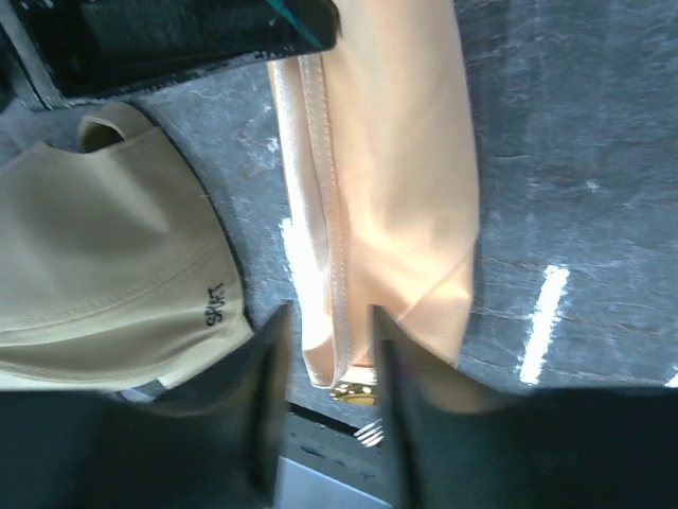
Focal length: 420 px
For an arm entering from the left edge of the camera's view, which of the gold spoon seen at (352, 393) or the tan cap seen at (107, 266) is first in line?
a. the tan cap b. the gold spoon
a
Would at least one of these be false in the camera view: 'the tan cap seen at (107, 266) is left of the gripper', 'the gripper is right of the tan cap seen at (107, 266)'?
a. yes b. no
b
